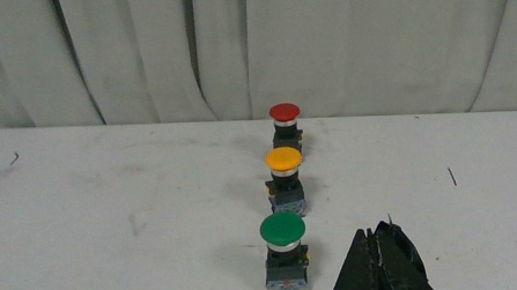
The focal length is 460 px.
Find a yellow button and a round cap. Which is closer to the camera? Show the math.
Yellow button: at (282, 158), depth ≈ 47.4 cm
Round cap: at (282, 228), depth ≈ 38.6 cm
Comparison: 38.6 < 47.4
Answer: round cap
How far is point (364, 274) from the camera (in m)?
0.082
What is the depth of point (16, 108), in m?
0.694
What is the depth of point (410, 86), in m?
0.672
